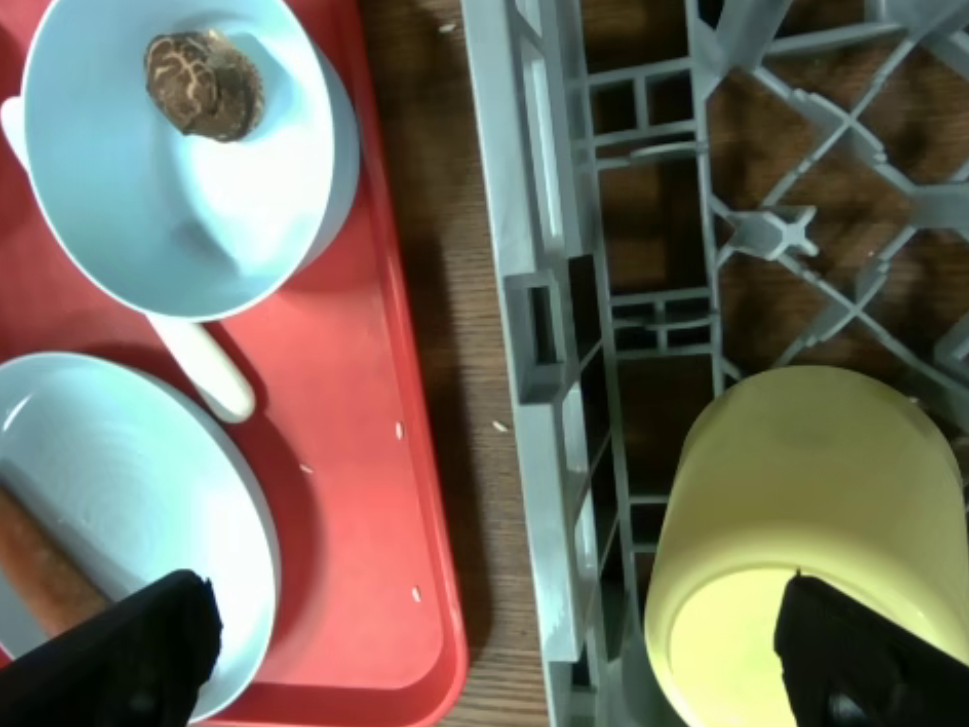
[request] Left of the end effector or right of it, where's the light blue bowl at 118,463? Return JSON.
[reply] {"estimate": "left"}
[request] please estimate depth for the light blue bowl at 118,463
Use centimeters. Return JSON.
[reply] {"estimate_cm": 30.9}
